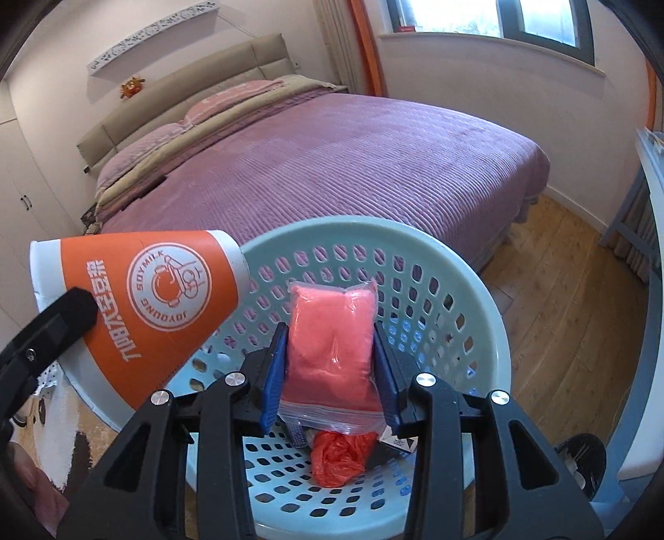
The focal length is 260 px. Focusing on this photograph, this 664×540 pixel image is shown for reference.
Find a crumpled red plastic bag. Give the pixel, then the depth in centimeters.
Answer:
[338,461], 20.0 centimeters

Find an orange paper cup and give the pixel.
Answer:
[162, 308]

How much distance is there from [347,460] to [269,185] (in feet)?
2.167

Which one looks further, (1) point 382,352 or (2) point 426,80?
(2) point 426,80

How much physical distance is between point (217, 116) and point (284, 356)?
1.586 m

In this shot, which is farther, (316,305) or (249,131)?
(249,131)

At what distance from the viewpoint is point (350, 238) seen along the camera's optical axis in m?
0.238

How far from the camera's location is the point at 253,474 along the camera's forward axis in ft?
0.507

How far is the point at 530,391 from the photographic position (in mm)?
589

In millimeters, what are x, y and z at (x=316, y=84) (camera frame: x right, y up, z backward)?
(-105, 1237, -1387)

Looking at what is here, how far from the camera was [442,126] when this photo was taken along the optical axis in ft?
2.403

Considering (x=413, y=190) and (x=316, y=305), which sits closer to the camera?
(x=316, y=305)

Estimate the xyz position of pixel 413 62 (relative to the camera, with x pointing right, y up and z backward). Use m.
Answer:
(0.588, 1.487, -1.320)

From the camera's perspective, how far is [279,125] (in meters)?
1.091

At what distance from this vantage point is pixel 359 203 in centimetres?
52.6

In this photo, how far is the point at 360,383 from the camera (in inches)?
4.09

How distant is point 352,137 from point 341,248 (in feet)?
2.227

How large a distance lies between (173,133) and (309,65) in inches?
57.67

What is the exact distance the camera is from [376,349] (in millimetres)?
103
